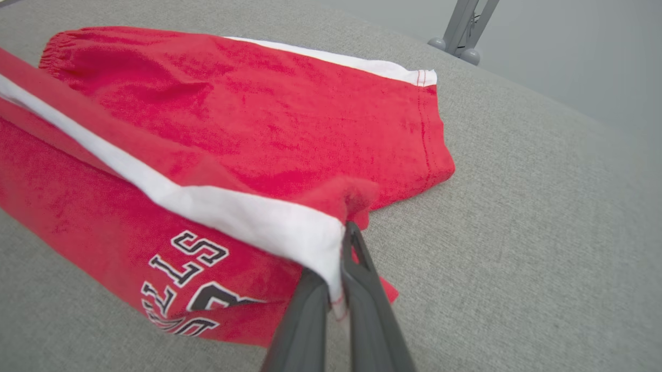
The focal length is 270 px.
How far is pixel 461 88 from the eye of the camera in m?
0.266

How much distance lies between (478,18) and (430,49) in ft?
1.003

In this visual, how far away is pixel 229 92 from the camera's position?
213mm

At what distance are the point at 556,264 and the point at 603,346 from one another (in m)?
0.053

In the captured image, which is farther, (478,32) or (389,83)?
(478,32)

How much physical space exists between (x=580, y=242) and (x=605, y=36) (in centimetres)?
46.4

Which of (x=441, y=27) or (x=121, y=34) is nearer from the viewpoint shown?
(x=121, y=34)

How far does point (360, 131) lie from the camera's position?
20.7 cm

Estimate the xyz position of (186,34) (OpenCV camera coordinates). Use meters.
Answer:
(-0.124, -0.131, 0.238)

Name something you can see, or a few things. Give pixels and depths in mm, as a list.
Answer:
- garment (233, 110): 204 mm

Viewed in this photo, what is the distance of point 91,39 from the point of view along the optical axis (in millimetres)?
212

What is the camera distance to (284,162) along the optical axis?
18.0cm

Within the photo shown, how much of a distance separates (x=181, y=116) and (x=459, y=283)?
21.7cm

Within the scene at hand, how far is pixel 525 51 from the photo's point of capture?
500 mm

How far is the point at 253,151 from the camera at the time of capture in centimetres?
18.4

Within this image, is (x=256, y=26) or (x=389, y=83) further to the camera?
(x=256, y=26)

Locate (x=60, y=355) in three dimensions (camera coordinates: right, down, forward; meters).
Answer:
(-0.142, 0.088, 0.127)

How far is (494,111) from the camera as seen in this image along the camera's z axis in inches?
9.89
